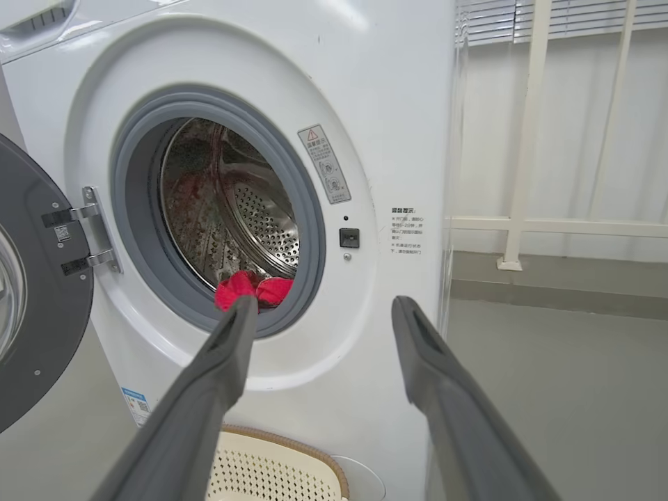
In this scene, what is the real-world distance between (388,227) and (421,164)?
67 millimetres

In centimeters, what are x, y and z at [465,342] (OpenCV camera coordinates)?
(37.1, 26.2, 97.5)

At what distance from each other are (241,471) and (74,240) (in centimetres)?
46.8

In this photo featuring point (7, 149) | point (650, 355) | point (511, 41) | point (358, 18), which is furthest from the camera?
point (511, 41)

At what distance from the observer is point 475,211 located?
1344mm

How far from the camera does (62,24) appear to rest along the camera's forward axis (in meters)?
0.41

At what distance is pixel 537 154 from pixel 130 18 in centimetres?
127.1

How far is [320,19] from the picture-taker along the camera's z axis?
0.31 metres

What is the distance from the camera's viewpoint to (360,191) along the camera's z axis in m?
0.36

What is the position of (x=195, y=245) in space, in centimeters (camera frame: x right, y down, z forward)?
(-31.8, -1.2, 76.0)

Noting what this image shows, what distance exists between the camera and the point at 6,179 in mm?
411

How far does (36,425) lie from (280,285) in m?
0.78

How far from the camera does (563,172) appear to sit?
1227 mm

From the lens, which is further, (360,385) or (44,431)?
(44,431)

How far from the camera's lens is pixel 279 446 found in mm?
516

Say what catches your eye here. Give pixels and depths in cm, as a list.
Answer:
- cream railing (563,223): 117.7 cm

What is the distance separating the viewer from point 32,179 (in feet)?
1.43

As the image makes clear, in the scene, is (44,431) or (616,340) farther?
(616,340)
